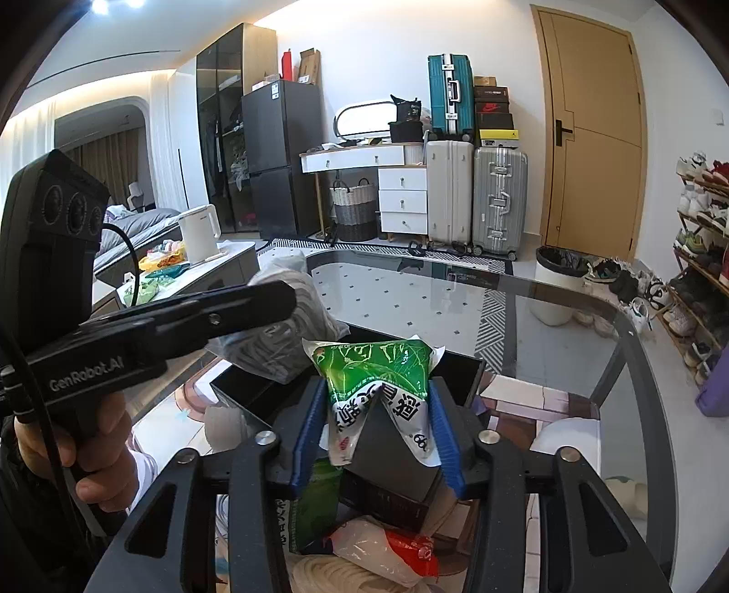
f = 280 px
<question>Are the camera and the black box located at (405, 465) less than 3 inches apart?</question>
<answer>no</answer>
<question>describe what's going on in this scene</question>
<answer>a gripper is holding a small soft packet above an open box on a glass table, with a hand holding another device on the left. behind it is a living space with a fridge, a dressing table, stacked suitcases and a closed door. shoes fill a rack and part of the floor on the right, and a bed shows through an opening on the left.</answer>
<question>Which one is closer to the lens, the green-and-white soft packet located at (380, 382) or the point at (472, 107), in this image?</question>
<answer>green-and-white soft packet located at (380, 382)</answer>
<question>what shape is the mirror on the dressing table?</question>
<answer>a wide rounded oval</answer>
<question>What distance separates the point at (327, 527) from the camera? Measure in inches.</question>
<answer>4.8</answer>
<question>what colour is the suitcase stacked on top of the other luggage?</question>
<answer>teal</answer>
<question>depth check: the point at (277, 214) beyond the white bin located at (557, 277)?</question>
<answer>yes</answer>
